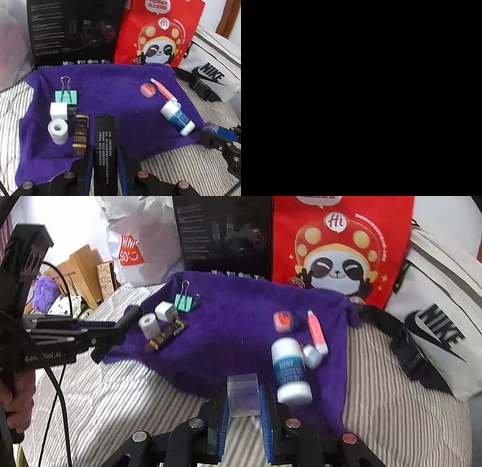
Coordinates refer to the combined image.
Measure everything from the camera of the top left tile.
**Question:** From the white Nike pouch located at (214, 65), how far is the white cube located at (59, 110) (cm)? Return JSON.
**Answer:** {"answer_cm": 47.3}

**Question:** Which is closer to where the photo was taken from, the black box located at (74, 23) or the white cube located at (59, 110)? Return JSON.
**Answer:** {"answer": "white cube"}

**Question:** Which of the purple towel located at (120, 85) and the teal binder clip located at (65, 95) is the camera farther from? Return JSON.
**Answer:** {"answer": "purple towel"}

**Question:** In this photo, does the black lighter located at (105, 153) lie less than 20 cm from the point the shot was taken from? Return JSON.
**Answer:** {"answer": true}

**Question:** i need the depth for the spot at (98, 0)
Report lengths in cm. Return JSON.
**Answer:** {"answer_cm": 22.7}

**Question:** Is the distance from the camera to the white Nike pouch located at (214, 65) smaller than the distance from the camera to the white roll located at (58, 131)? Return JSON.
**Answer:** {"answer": false}

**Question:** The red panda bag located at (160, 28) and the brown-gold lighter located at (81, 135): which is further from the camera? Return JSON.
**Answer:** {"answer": "red panda bag"}

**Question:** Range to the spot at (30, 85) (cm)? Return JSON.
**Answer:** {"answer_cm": 23.3}

